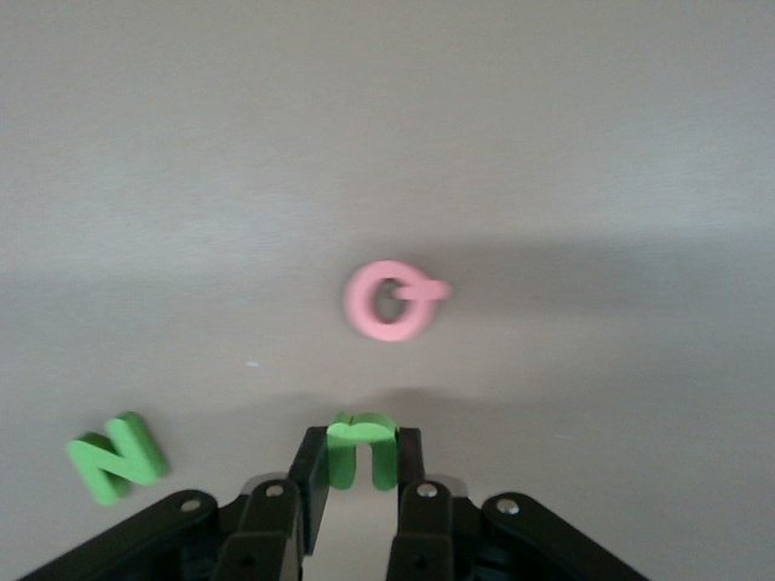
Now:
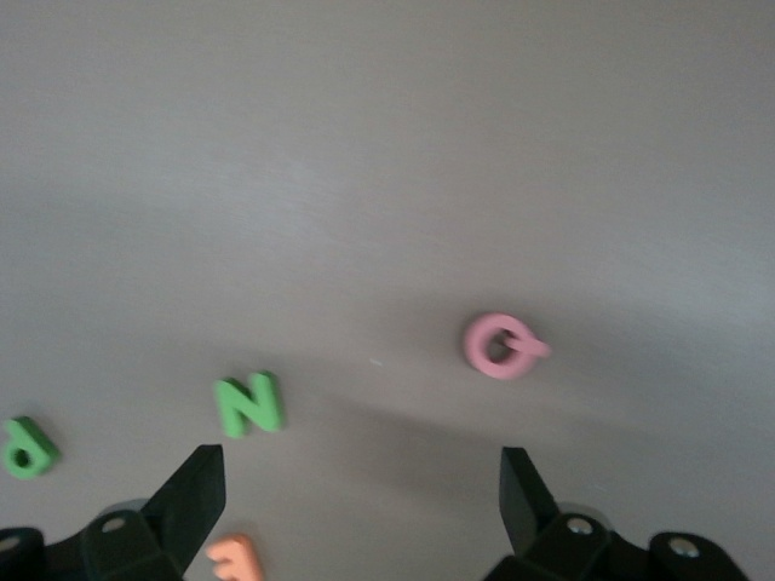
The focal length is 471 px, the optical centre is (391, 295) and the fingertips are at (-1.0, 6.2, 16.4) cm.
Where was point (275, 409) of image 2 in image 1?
[147, 455]
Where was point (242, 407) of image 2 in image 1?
[106, 464]
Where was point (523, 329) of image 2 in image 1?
[410, 272]
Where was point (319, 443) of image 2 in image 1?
[213, 480]
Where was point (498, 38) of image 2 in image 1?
out of view
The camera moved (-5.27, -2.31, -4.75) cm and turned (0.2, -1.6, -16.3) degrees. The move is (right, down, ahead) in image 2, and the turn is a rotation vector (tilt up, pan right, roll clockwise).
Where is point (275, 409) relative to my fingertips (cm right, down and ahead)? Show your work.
In image 1: (147, 455)
Lens distortion: small
Corrected for the turn = (147, 455) rotated by (-0.2, 1.6, 16.3) degrees = (128, 382)
Disparity in x = 128 − 275 = -147 px
Pixels from centre = 128 − 391 = -263 px
Depth = (focal length × move right − pixels from centre × move ahead) / disparity = (471 × (-5.27) − (-263) × (-4.75)) / (-147) = (-2482.17 − 1249.25) / (-147) = -3731.42 / (-147) = 25.4 cm
Right of the camera = (x − centre x) × depth / focal length = (275 − 391) × 25.4 / 471 = -6.3 cm
Down from the camera = (y − centre y) × depth / focal length = (409 − 295) × 25.4 / 471 = 6.1 cm
From the fingertips = (right, down, depth) − fingertips = (-6.3, 6.1, 25.4) − (-1.0, 6.2, 16.4) = (-5.3, -0.1, 9.0) cm
If I closed now, would that point be between the fingertips? no
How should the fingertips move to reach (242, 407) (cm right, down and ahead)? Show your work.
In image 1: (106, 464)
Lens distortion: small
Corrected for the turn = (106, 464) rotated by (-0.2, 1.6, 16.3) degrees = (88, 379)
Disparity in x = 88 − 242 = -154 px
Pixels from centre = 88 − 391 = -303 px
Depth = (focal length × move right − pixels from centre × move ahead) / disparity = (471 × (-5.27) − (-303) × (-4.75)) / (-154) = (-2482.17 − 1439.25) / (-154) = -3921.42 / (-154) = 25.5 cm
Right of the camera = (x − centre x) × depth / focal length = (242 − 391) × 25.5 / 471 = -8.1 cm
Down from the camera = (y − centre y) × depth / focal length = (407 − 295) × 25.5 / 471 = 6.1 cm
From the fingertips = (right, down, depth) − fingertips = (-8.1, 6.1, 25.5) − (-1.0, 6.2, 16.4) = (-7.1, -0.1, 9.1) cm
If I closed now, would that point be between the fingertips? no
